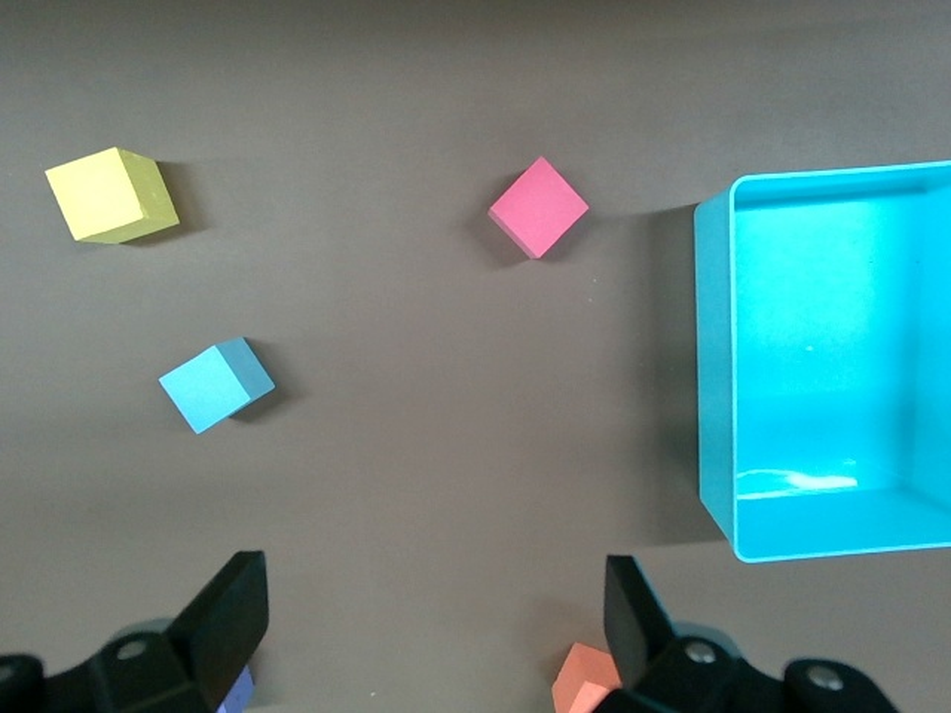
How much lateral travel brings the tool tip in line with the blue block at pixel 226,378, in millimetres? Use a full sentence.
To be in line with the blue block at pixel 226,378, the fingertips should slide 203mm left.
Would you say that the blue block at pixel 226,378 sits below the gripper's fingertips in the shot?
No.
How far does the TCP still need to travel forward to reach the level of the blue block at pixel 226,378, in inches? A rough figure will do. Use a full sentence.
The fingertips would draw even with the blue block at pixel 226,378 after a forward move of 13in.
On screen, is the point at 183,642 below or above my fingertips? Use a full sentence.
The point at 183,642 appears below the fingertips in the photo.
